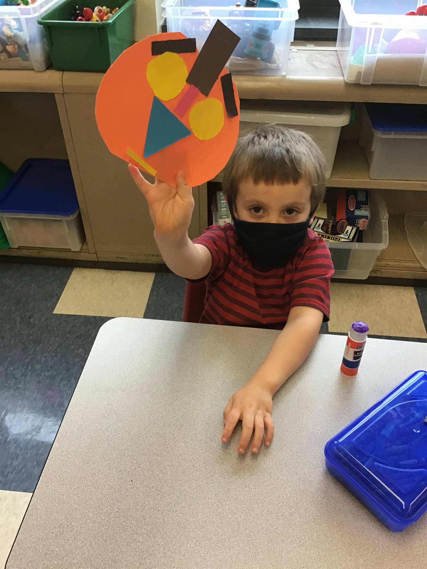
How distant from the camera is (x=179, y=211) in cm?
63

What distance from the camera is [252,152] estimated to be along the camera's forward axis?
81cm

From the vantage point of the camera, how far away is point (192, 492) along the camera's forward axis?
1.76ft

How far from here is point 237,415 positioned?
1.98ft

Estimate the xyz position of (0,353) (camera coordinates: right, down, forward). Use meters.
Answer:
(-0.70, 0.23, 1.51)

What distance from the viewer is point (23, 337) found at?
157 cm

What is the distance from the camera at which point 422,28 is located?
1.19 m

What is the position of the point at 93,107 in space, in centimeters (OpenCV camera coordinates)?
(-37, -54, 141)

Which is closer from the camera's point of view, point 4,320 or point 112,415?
point 112,415

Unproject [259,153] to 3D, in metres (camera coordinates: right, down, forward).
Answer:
(0.08, -0.23, 0.80)

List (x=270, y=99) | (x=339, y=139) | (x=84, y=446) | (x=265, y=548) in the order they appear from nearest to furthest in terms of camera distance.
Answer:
(x=265, y=548) → (x=84, y=446) → (x=270, y=99) → (x=339, y=139)

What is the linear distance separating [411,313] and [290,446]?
48.9 inches

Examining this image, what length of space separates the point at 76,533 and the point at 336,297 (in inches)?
54.6

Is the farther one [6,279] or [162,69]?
[6,279]

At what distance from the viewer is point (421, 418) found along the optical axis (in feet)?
1.89

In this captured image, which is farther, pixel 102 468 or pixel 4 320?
pixel 4 320

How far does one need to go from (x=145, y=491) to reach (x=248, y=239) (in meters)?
0.46

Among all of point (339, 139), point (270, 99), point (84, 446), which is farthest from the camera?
point (339, 139)

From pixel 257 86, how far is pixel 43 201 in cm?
90

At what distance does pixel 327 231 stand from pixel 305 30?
0.71 metres

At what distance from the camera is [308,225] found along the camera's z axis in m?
0.85

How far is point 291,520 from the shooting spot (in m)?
0.51

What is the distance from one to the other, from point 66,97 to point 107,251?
597mm
